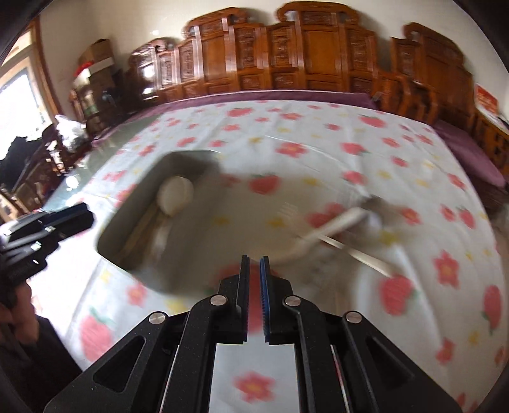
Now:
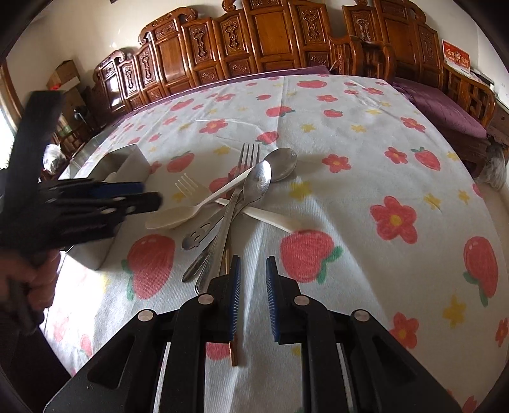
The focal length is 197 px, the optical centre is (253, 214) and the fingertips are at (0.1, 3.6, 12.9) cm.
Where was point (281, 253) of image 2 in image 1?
[381, 292]
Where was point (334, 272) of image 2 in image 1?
[413, 309]
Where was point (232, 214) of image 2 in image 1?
[340, 254]
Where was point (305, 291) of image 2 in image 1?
[396, 323]
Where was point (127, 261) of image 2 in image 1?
[213, 288]
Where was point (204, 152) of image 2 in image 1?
[292, 178]
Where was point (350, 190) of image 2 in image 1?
[420, 242]
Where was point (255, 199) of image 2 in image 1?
[359, 243]
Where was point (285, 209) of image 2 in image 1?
[380, 254]
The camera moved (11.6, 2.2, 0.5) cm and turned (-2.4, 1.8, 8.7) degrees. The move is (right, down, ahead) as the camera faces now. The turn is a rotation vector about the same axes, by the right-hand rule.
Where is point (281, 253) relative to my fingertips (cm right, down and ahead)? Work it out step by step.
Same point in image 1: (381, 292)
Lens distortion: too large to triangulate
Depth ≈ 16.6 cm
Right of the camera = (x - centre x) * depth / focal length = (281 - 253) * 16.6 / 197 = 2.4 cm
Down from the camera = (y - centre y) * depth / focal length = (253 - 214) * 16.6 / 197 = 3.3 cm
From the fingertips = (right, down, depth) - fingertips = (2.4, 3.3, 16.6) - (0.1, 3.6, 12.9) = (2.3, -0.3, 3.7) cm
Between the fingers? no
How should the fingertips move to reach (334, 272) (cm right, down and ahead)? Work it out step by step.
Same point in image 1: (413, 309)
Lens distortion: too large to triangulate
Depth ≈ 14.5 cm
Right of the camera ≈ 6.6 cm
Down from the camera ≈ 4.7 cm
From the fingertips = (right, down, depth) - fingertips = (6.6, 4.7, 14.5) - (0.1, 3.6, 12.9) = (6.5, 1.1, 1.6) cm
Between the fingers? no
